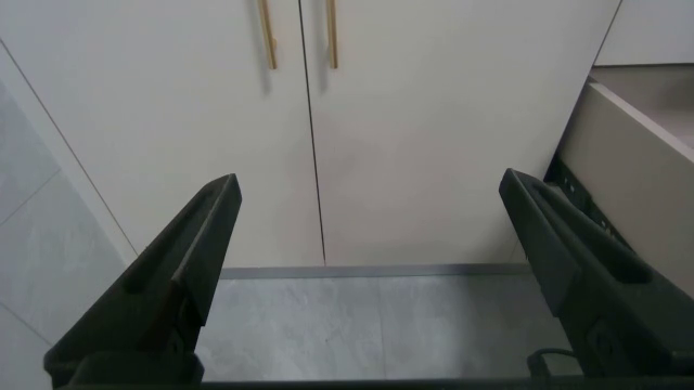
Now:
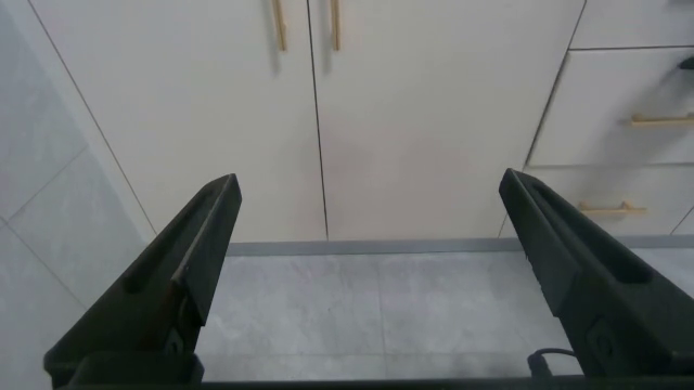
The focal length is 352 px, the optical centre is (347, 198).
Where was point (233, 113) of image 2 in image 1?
[220, 135]
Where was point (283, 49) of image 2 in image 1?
[274, 66]
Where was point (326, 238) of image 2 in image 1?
[324, 264]
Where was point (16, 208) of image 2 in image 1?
out of view
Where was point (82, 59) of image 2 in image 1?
[48, 76]
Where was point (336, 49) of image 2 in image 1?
[334, 67]
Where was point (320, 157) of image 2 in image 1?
[316, 181]
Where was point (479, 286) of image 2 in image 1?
[488, 314]
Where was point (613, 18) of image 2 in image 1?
[646, 32]
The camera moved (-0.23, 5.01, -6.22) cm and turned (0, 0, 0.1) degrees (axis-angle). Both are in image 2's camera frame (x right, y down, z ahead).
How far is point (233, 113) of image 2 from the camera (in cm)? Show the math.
In image 1: (220, 135)
Lens distortion: small
Corrected for the turn = (220, 135) rotated by (0, 0, -0.1) degrees = (220, 135)
Disparity in y = 135 - 113 = 22 px
Pixels from centre = 135 - 198 = -63 px
Depth = (focal length * move down - pixels from centre * move ahead) / disparity = (352 * 5.01 - (-63) * (-6.22)) / 22 = (1763.52 - 391.86) / 22 = 1371.66 / 22 = 62.3 cm
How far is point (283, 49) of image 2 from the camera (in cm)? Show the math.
In image 1: (274, 66)
Lens distortion: small
Corrected for the turn = (274, 66) rotated by (0, 0, -0.1) degrees = (274, 66)
Disparity in y = 66 - 49 = 17 px
Pixels from centre = 66 - 198 = -132 px
Depth = (focal length * move down - pixels from centre * move ahead) / disparity = (352 * 5.01 - (-132) * (-6.22)) / 17 = (1763.52 - 821.04) / 17 = 942.48 / 17 = 55.4 cm
